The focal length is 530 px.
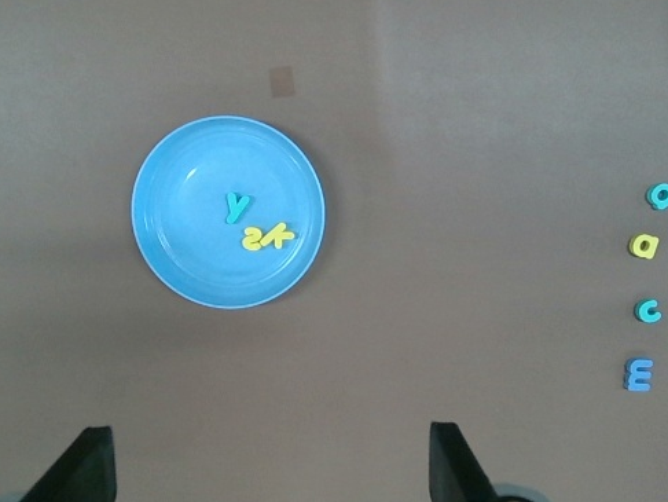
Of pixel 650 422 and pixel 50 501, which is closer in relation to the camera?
pixel 50 501

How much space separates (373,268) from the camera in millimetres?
577

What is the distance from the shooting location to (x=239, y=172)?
55.0cm

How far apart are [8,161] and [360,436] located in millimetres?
487

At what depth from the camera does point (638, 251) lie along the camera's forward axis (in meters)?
0.578

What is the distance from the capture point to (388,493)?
622mm

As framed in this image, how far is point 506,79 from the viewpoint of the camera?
1.793ft

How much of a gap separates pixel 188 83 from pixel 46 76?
14.9 centimetres

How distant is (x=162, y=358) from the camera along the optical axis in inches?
23.08

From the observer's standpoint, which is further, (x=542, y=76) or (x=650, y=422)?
(x=650, y=422)

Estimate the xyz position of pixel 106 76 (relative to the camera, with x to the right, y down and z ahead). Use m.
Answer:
(-0.235, -0.180, 0.532)

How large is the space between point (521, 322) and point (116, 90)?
49.7 centimetres

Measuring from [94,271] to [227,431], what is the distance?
0.761 feet

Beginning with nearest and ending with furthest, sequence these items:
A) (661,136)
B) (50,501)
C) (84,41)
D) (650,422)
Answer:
1. (50,501)
2. (84,41)
3. (661,136)
4. (650,422)

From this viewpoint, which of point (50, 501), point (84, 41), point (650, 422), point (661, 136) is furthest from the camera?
point (650, 422)

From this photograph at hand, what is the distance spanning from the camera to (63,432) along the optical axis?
0.598 meters

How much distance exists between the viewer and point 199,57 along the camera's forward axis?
53.1 centimetres

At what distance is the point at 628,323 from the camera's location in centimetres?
59.6

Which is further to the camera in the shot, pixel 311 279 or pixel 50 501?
pixel 311 279

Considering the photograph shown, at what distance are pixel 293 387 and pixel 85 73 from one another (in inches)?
15.78

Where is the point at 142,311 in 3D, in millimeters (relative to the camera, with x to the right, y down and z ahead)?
(-210, 66, 576)

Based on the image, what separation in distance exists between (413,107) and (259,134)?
161 millimetres

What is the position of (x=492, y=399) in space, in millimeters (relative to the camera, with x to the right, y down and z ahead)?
(176, 165, 606)
